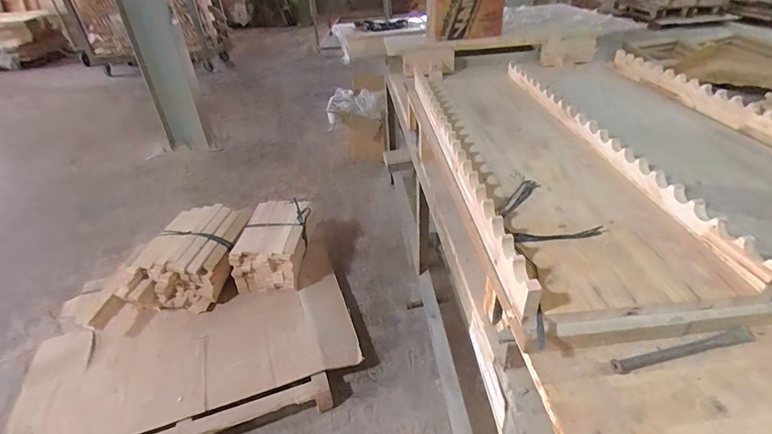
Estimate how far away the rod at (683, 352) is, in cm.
53.9
